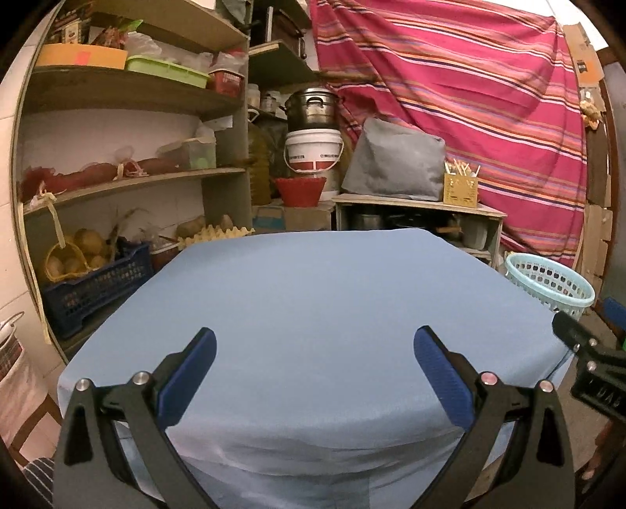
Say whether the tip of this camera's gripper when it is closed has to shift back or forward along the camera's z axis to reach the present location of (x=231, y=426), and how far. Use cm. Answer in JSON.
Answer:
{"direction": "forward", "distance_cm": 2.3}

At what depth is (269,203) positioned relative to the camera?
3.843ft

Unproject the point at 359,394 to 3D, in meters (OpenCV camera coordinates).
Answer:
(0.041, 0.121, 0.186)

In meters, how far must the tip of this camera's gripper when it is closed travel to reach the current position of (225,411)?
0.130

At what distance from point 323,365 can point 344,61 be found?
1.547 metres

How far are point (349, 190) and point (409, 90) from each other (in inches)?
27.22

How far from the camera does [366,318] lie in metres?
0.299

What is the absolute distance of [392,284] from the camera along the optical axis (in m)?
0.382

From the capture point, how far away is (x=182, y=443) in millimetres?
144

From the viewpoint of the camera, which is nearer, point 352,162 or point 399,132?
point 399,132

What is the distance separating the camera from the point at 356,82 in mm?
1120

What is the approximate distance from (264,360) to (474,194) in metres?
0.985

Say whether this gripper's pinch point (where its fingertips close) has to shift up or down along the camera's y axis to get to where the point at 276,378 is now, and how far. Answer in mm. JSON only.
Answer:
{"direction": "down", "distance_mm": 81}

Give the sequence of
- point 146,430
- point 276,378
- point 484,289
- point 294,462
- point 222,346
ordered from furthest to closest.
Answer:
point 484,289
point 222,346
point 276,378
point 294,462
point 146,430

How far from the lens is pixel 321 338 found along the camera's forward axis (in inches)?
10.46

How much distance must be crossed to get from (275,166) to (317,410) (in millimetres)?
1272

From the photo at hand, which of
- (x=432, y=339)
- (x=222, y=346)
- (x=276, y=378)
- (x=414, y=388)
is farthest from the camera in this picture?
(x=222, y=346)

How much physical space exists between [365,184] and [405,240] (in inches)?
23.86

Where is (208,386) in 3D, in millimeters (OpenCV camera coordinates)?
(-101, 125, 193)

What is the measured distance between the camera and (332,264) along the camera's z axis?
1.536 ft

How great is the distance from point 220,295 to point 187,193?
78.0 centimetres

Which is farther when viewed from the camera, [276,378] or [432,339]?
[276,378]

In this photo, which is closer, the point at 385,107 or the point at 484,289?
the point at 484,289

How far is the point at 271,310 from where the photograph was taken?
12.79 inches

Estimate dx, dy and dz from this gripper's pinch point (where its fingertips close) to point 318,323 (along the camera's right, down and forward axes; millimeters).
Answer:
(7, 48, 165)

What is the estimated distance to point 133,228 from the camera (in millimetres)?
682

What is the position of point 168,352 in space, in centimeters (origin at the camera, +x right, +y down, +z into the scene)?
(-17.4, 11.4, 23.5)
